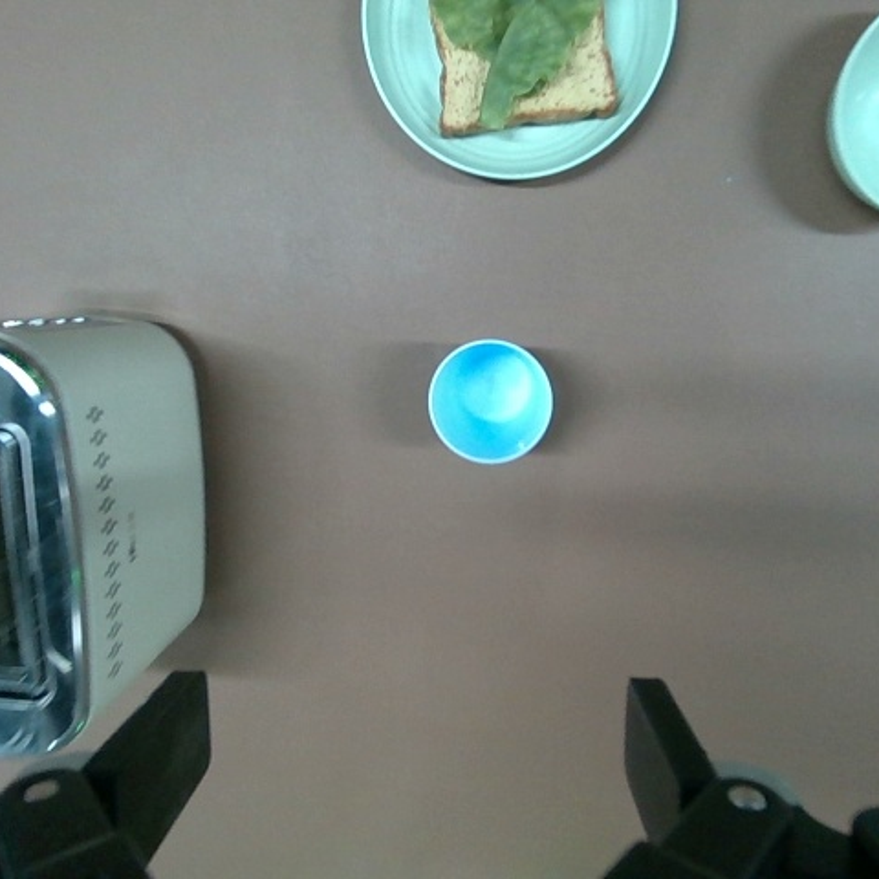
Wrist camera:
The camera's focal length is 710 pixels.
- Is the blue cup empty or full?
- The blue cup looks empty.
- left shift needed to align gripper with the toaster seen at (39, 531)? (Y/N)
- Y
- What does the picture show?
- A robot gripper is above a grayish-brown surface with a toaster, a small blue cup, a plate holding bread topped with green leaves, and part of another light teal dish.
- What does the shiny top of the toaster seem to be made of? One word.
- Metal
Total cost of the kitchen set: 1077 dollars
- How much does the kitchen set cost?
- 1077 dollars
